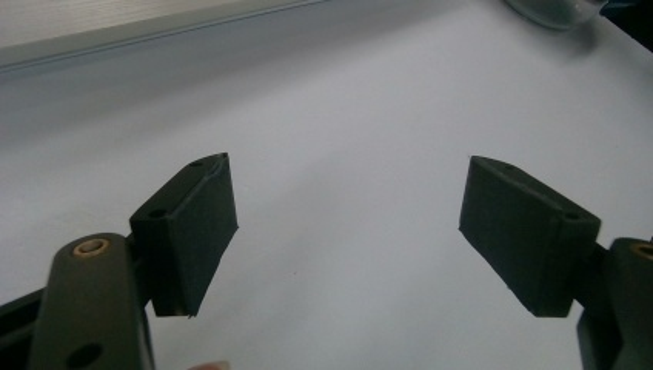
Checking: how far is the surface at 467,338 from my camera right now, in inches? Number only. 6.7
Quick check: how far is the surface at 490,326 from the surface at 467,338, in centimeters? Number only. 1.8
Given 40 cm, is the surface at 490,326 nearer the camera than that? yes
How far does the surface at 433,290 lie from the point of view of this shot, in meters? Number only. 0.176
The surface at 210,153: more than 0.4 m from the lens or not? no
